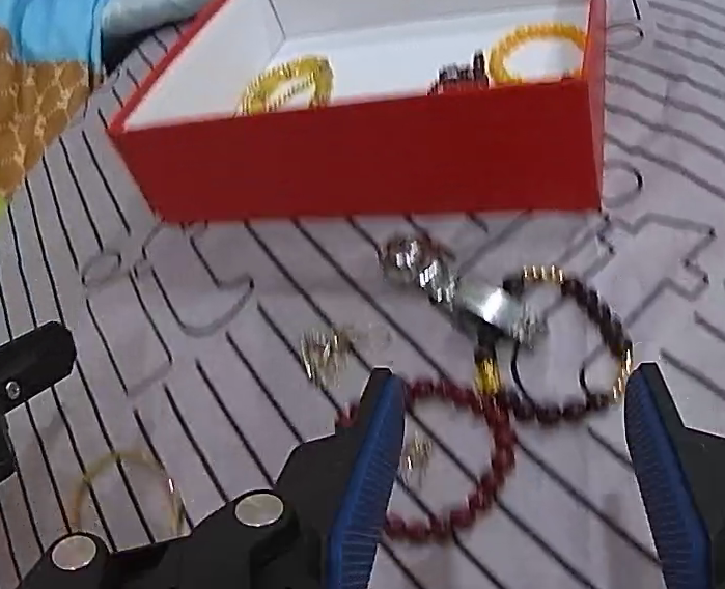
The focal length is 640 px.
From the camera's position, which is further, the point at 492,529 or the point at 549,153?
the point at 549,153

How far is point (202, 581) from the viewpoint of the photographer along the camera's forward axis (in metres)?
0.07

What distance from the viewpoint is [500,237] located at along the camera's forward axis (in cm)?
25.7

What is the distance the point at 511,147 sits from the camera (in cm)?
23.3

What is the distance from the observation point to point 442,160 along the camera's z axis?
0.25 m

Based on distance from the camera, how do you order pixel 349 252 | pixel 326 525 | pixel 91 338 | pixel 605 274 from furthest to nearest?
pixel 91 338, pixel 349 252, pixel 605 274, pixel 326 525

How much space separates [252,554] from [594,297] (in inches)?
6.98

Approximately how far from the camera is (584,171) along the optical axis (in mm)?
232

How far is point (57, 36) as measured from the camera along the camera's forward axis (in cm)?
52.4

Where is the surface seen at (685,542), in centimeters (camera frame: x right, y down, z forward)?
(4.0, 3.3, 7.1)

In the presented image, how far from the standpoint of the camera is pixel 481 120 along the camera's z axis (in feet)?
0.74

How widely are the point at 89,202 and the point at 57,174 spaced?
0.07 m

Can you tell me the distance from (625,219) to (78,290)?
0.925 ft

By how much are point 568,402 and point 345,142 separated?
0.13 m

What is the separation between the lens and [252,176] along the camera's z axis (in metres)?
0.29

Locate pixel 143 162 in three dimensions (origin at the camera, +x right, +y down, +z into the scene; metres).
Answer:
(-0.111, -0.062, 0.302)

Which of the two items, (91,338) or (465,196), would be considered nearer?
(465,196)
